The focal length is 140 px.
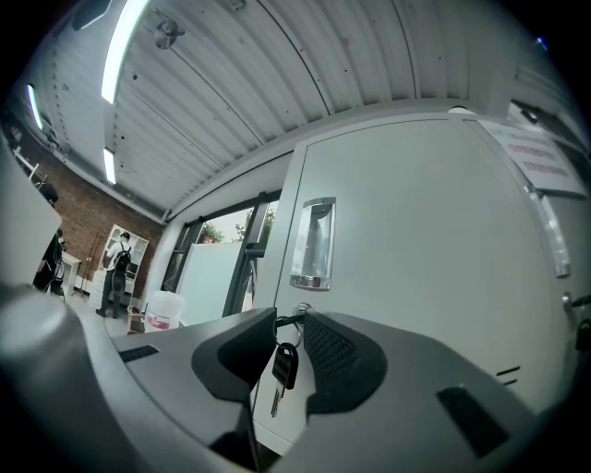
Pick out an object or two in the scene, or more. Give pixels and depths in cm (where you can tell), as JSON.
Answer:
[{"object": "hanging keys", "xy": [283, 366]}, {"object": "locker door", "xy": [416, 240], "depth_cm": 8.9}]

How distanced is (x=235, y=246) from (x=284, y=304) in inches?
60.96

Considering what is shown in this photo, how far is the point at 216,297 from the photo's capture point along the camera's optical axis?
1382 millimetres

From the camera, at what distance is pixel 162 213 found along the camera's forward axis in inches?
120.43

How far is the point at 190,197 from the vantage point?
2143 millimetres

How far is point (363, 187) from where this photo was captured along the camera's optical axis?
13.4 cm

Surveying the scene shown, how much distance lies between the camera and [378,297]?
0.293 feet

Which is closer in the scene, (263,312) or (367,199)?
(263,312)

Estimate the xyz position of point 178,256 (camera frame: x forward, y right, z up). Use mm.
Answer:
(2482, -2384, -348)

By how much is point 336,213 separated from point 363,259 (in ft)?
0.18

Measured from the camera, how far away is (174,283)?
208.0 cm

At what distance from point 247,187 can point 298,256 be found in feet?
5.30

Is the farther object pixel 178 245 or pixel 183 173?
pixel 178 245

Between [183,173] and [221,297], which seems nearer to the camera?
[221,297]

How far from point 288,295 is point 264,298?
30mm

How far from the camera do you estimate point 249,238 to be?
1308 mm

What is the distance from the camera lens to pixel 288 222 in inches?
6.65

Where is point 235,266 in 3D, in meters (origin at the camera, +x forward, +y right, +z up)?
(1.236, -0.513, -0.248)
